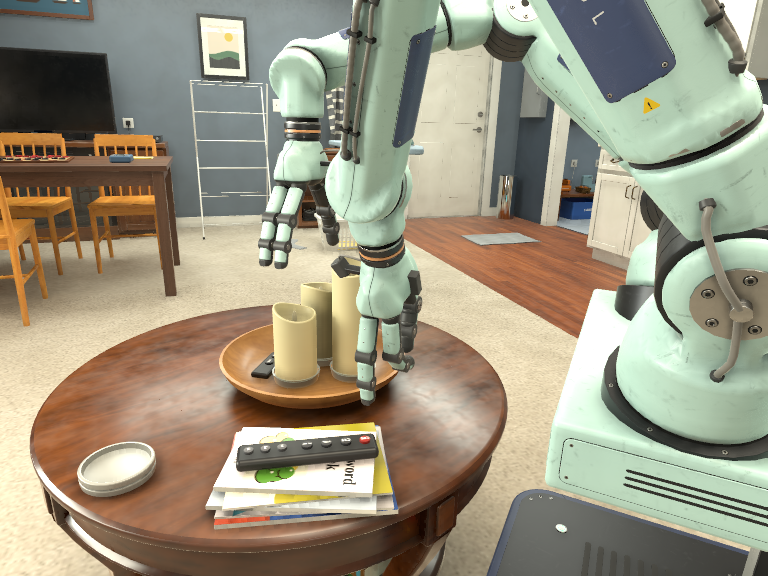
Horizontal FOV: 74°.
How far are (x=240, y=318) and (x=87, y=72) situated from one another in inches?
154.80

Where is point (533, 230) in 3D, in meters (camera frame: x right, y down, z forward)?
(1.521, -0.585, 5.196)

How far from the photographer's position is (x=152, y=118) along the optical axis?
4.56 meters

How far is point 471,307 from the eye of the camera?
2.94 m

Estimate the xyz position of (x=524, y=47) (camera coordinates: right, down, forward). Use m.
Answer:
(0.222, -0.381, 0.809)

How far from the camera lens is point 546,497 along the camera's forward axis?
1.06 metres

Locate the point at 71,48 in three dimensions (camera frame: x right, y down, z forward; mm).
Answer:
(-2581, -1978, 4218)

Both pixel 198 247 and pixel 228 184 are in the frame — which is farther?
pixel 228 184

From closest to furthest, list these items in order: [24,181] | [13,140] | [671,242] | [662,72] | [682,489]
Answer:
[662,72] < [671,242] < [682,489] < [24,181] < [13,140]

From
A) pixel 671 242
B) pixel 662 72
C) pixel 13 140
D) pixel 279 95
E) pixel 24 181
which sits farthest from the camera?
pixel 13 140

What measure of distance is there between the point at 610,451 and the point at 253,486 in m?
0.44

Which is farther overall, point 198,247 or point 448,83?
point 448,83

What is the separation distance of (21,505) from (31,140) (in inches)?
118.34

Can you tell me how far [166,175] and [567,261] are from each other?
2.98 meters

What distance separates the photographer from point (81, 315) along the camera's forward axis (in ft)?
8.78

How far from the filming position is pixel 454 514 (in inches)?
30.83

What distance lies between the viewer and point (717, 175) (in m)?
0.36

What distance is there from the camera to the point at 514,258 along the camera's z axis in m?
4.06

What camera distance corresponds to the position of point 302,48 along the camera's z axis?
2.558ft

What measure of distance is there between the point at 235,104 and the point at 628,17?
492.2 cm

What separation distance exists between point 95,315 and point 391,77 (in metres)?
2.71

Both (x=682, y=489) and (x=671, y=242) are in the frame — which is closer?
(x=671, y=242)

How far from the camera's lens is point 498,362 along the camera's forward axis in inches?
88.96
